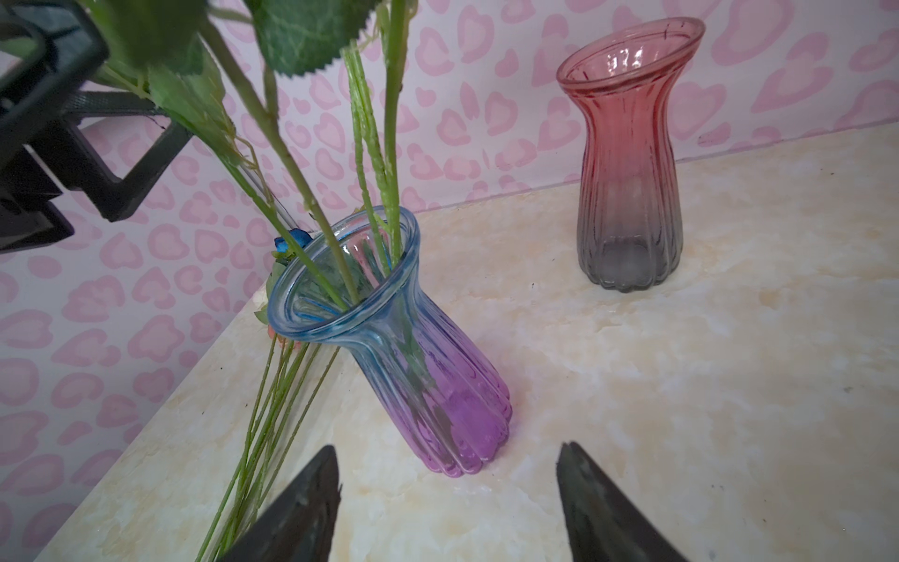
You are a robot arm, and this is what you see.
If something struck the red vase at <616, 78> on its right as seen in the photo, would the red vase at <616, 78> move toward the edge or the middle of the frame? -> the middle
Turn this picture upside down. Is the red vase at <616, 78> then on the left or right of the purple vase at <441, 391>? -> left
